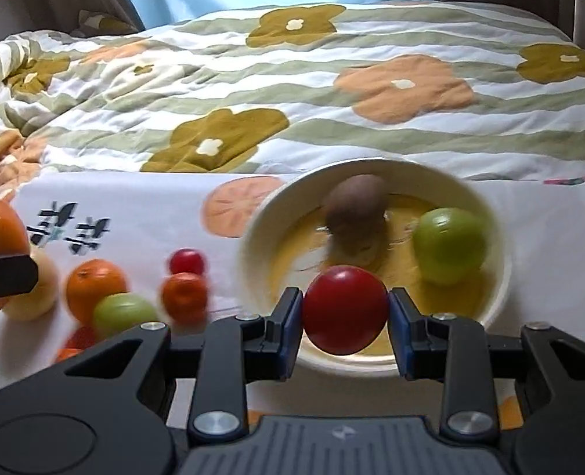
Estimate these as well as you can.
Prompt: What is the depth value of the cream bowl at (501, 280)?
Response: 26.7 cm.

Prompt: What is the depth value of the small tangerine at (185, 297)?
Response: 31.3 cm.

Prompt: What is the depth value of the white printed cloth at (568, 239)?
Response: 31.0 cm.

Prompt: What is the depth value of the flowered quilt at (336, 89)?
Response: 86.7 cm.

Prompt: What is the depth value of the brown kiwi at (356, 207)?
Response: 32.8 cm.

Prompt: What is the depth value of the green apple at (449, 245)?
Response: 27.4 cm.

